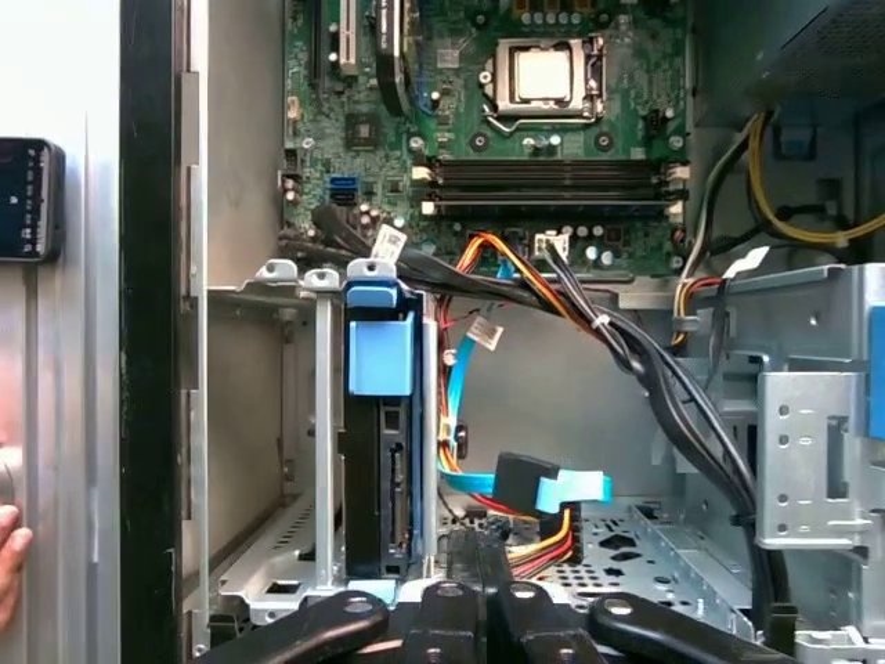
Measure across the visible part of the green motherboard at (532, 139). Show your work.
Actual size ≈ 24.3 cm
Endpoints: (285, 139), (686, 139)
Size in the image = 686 - 285 = 401 px
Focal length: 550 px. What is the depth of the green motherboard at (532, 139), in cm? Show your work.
Depth = focal length * actual size / size in the image = 550 * 24.3 / 401 = 33.3 cm
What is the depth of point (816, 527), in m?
0.185
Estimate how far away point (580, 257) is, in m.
0.331
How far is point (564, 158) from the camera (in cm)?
32.3
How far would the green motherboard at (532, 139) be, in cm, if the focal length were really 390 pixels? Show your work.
Depth = focal length * actual size / size in the image = 390 * 24.3 / 401 = 23.6 cm
